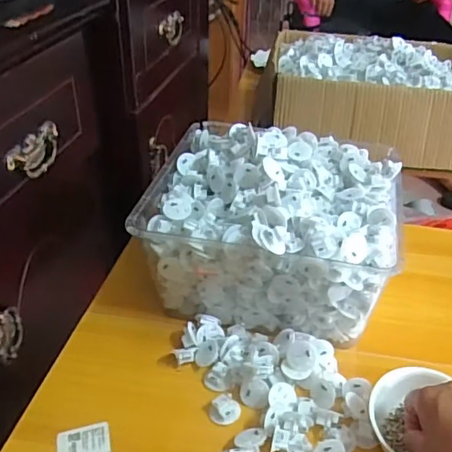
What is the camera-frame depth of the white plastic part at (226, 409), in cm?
55.9
